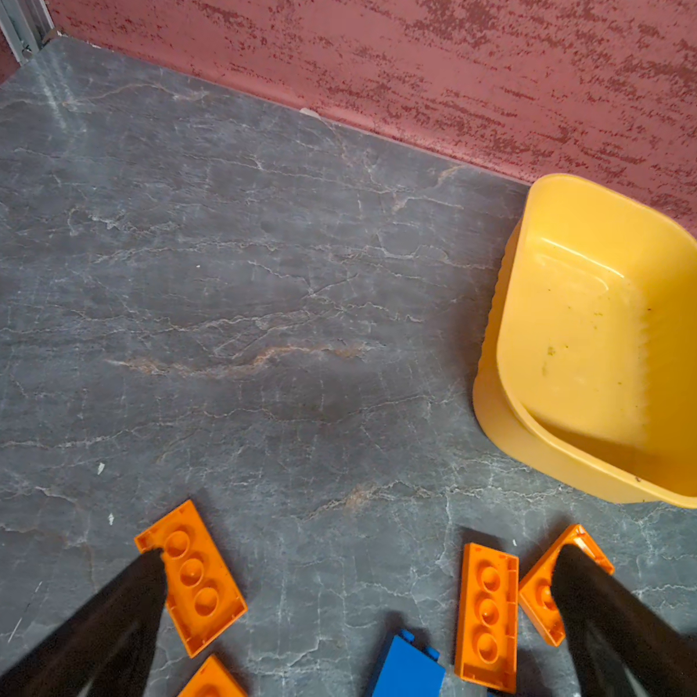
### From the camera's view, which way should the gripper move to get away from the small orange brick seen at (536, 601): left or right?
A) left
B) right
A

### Two claims: the small orange brick seen at (536, 601) is to the left of the dark blue lego seen at (408, 674), or the small orange brick seen at (536, 601) is to the right of the dark blue lego seen at (408, 674), from the camera's view. Which direction appears in the true claim: left or right?
A) right
B) left
A

